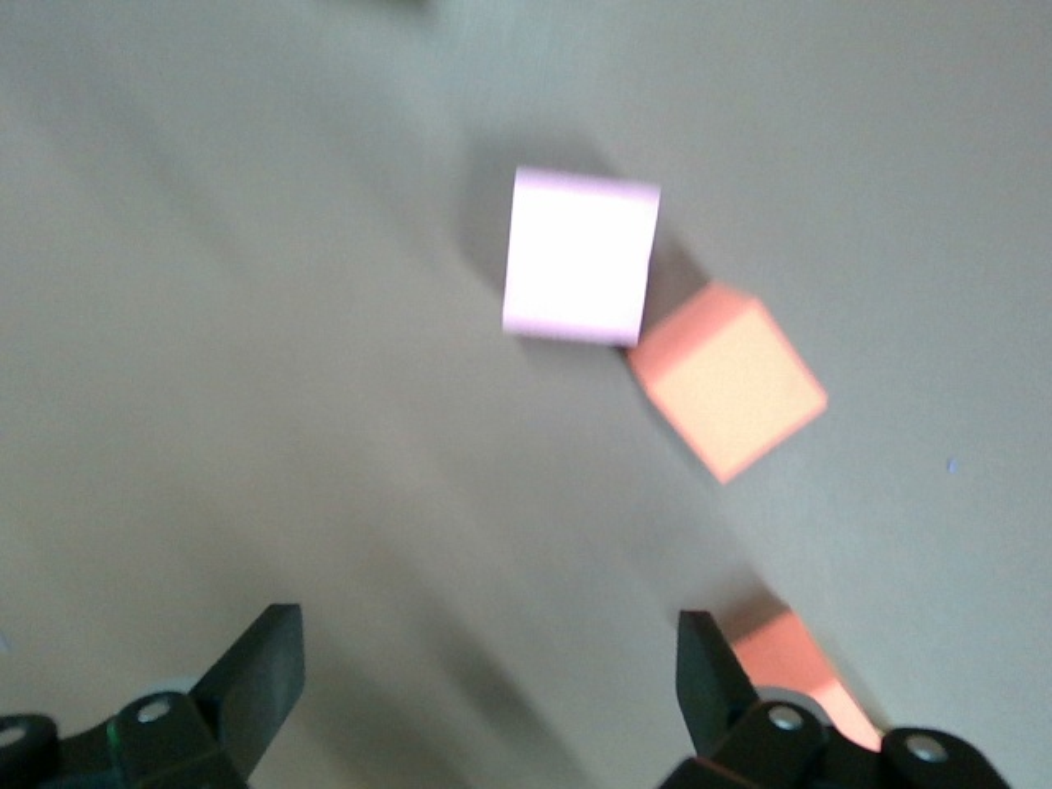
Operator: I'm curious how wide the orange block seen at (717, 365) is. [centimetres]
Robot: 6.1 cm.
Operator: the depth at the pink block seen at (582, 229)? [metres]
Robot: 0.263 m.
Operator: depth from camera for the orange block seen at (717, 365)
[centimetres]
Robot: 27.9 cm.
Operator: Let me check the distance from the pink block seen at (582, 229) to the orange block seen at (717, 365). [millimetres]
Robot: 84 mm.
